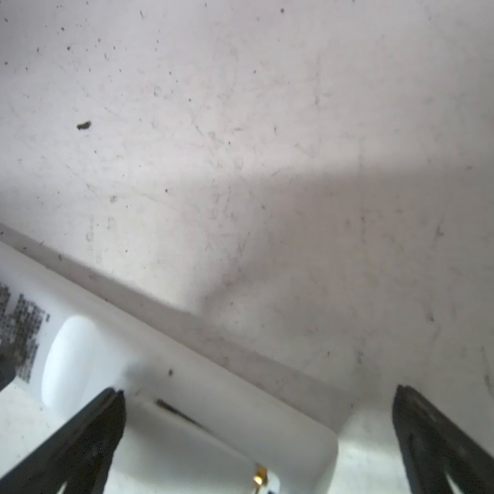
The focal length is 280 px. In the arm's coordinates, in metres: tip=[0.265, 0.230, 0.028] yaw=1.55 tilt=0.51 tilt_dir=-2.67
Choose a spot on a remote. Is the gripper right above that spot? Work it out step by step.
Remote: pixel (208, 385)
Where the gripper would land: (270, 370)
Error right in the picture ≈ -0.020 m
Error up in the picture ≈ 0.001 m
Picture right, in the arm's axes = (cos(yaw), sin(yaw)) = (cos(1.55), sin(1.55)) = (0.021, 1.000)
Picture up, in the arm's axes = (-sin(yaw), cos(yaw)) = (-1.000, 0.021)
Move = error right × picture right + error up × picture up = -0.020 × (0.021, 1.000) + 0.001 × (-1.000, 0.021) = (-0.001, -0.020) m
Target = tip + move = (0.265, 0.230) + (-0.001, -0.020) = (0.264, 0.210) m
Distance to move = √((-0.001)² + (-0.020)²) = 0.02002 m
Lined up (within 0.02 m)? 0.02002 ≥ 0.02, so no
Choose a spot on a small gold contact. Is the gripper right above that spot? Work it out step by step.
Small gold contact: pixel (259, 475)
Where the gripper would land: (270, 370)
Error right in the picture ≈ 0.001 m
Error up in the picture ≈ -0.023 m
Picture right, in the arm's axes = (cos(yaw), sin(yaw)) = (cos(1.55), sin(1.55)) = (0.021, 1.000)
Picture up, in the arm's axes = (-sin(yaw), cos(yaw)) = (-1.000, 0.021)
Move = error right × picture right + error up × picture up = 0.001 × (0.021, 1.000) + (-0.023) × (-1.000, 0.021) = (0.023, 0.001) m
Target = tip + move = (0.265, 0.230) + (0.023, 0.001) = (0.288, 0.231) m
Distance to move = √(0.023² + 0.001²) = 0.023 m
Lined up (within 0.02 m)? 0.023 ≥ 0.02, so no
